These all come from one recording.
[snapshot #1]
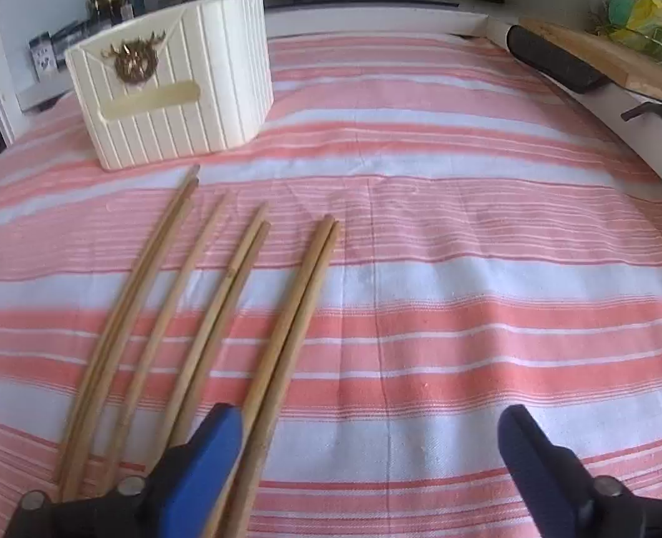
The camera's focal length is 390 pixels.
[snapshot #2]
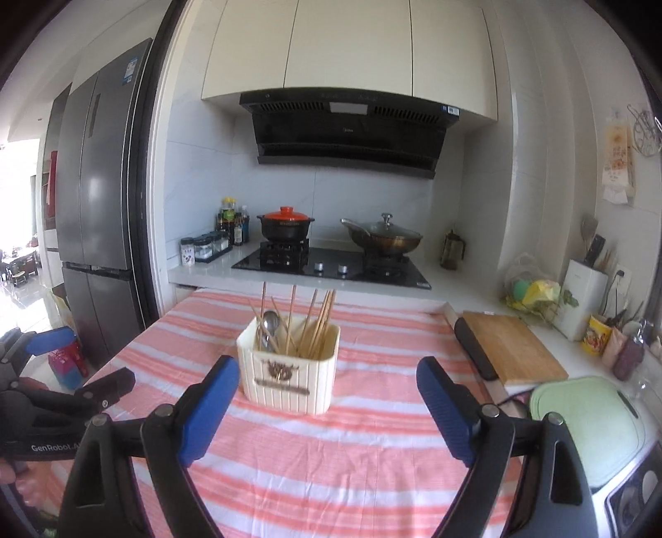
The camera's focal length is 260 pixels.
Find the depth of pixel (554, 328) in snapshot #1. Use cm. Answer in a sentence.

Pixel (554, 328) in snapshot #1 sits about 15.7 cm away.

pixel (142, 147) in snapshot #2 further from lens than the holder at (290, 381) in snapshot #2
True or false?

True.

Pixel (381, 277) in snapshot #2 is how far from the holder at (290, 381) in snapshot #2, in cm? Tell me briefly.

roughly 66.2 cm

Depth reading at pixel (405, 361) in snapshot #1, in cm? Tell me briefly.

About 15.4 cm.

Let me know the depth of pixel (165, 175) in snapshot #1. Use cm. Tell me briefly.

Maybe 27.9 cm.

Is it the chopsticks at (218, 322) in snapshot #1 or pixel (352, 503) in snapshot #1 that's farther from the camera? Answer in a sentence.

The chopsticks at (218, 322) in snapshot #1 is more distant.

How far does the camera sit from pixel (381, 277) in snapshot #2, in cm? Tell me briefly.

Depth: 95.8 cm.

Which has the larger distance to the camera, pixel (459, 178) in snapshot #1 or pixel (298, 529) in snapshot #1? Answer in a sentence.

The farther one is pixel (459, 178) in snapshot #1.

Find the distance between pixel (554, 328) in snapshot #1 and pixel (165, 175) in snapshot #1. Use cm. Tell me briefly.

Looks like 28.5 cm.

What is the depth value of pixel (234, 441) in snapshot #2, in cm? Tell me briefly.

Approximately 33.0 cm.

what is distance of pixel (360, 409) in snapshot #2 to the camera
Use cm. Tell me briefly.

Around 42.2 cm.

